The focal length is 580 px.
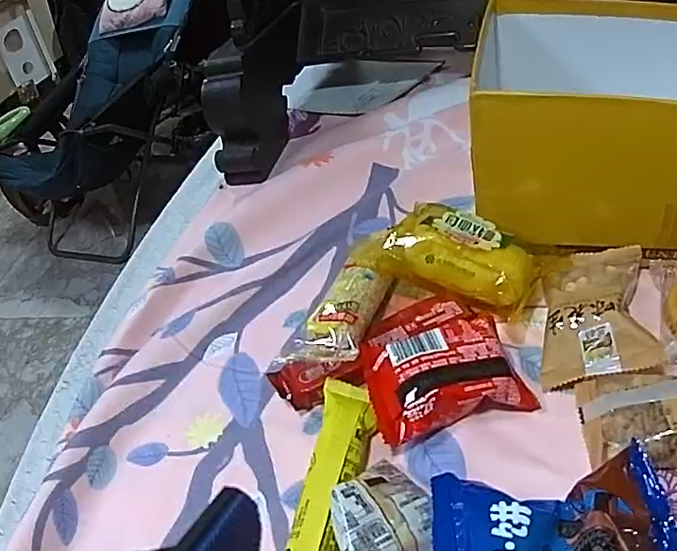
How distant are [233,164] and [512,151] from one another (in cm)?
27.8

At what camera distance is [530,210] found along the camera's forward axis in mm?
335

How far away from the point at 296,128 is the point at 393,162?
151 millimetres

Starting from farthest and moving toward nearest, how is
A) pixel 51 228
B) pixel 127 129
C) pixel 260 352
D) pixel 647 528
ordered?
1. pixel 51 228
2. pixel 127 129
3. pixel 260 352
4. pixel 647 528

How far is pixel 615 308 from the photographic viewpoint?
284 millimetres

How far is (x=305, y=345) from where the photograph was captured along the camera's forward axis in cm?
31.9

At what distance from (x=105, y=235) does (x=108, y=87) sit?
1.849 ft

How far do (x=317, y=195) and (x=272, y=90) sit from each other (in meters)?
0.14

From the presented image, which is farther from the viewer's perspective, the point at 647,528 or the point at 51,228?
the point at 51,228

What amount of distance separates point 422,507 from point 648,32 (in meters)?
0.44

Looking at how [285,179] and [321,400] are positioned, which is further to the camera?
[285,179]

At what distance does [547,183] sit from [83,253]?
2056 millimetres

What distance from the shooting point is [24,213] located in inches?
88.14

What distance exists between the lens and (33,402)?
1524 mm

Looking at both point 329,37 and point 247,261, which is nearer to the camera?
point 247,261

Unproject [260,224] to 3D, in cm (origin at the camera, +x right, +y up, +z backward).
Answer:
(-6.3, 4.0, -45.6)

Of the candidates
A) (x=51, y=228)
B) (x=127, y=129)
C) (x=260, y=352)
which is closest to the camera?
(x=260, y=352)

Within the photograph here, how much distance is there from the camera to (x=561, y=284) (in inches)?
12.74

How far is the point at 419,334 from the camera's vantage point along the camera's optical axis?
306mm

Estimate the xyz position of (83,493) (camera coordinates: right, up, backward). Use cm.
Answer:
(-15.8, -12.0, -30.2)

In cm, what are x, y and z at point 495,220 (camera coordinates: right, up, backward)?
(9.6, 3.5, -34.8)

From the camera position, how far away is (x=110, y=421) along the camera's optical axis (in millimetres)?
332

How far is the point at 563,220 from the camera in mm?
333
